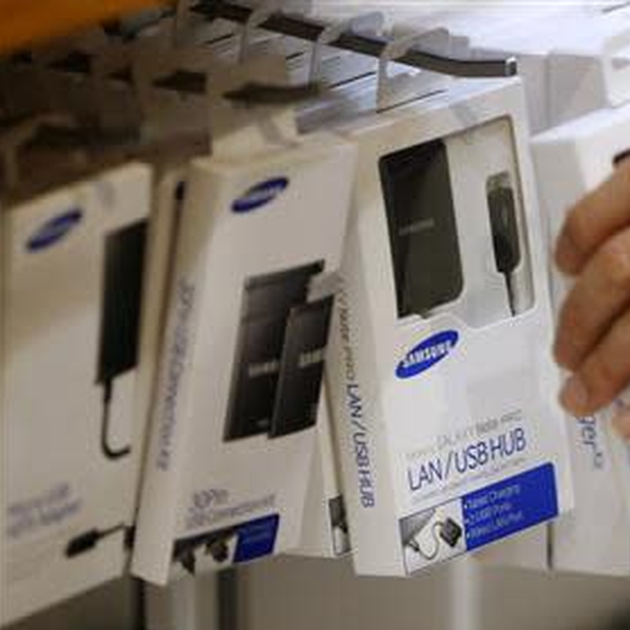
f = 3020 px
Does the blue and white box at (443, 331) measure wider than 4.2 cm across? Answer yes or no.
yes
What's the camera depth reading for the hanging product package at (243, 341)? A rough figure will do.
101 cm
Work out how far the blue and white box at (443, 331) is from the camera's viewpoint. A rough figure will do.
109 cm
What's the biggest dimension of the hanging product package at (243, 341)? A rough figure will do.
17 cm
